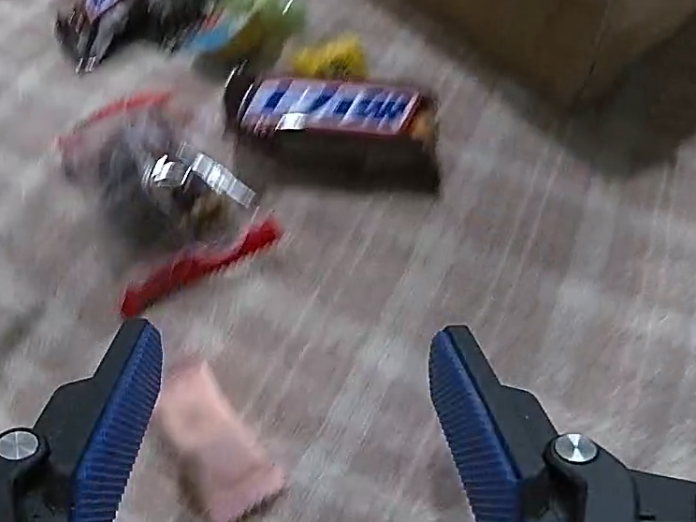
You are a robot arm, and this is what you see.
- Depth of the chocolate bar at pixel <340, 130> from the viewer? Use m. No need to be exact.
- That's 0.18 metres.
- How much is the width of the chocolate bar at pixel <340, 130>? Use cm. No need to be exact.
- Around 3 centimetres, I'd say.
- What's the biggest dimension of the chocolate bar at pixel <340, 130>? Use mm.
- Maybe 69 millimetres.
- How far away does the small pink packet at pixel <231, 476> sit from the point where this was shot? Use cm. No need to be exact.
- It's 14 centimetres away.
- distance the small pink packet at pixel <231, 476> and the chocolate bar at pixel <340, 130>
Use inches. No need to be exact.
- Around 4 inches, point to point.
